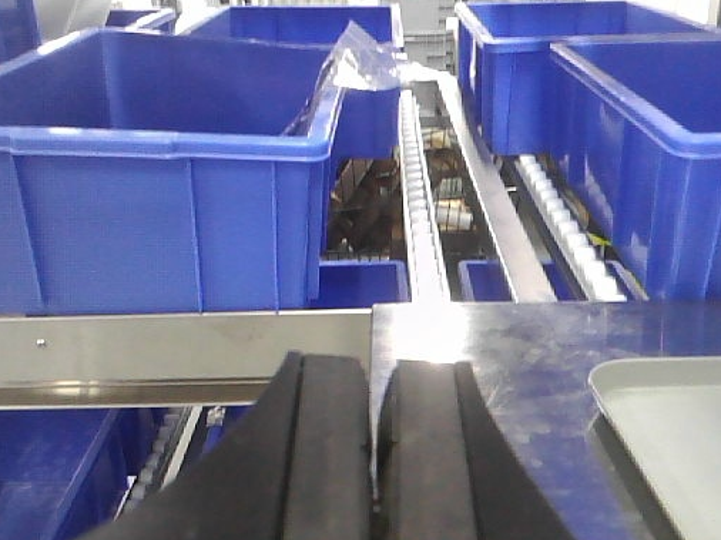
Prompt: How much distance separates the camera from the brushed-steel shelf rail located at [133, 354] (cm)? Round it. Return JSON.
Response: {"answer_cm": 61}

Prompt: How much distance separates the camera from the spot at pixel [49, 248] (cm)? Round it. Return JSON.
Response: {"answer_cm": 56}

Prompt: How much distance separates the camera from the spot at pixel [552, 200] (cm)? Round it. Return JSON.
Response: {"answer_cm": 85}

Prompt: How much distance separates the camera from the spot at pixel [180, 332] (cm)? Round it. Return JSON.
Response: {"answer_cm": 59}

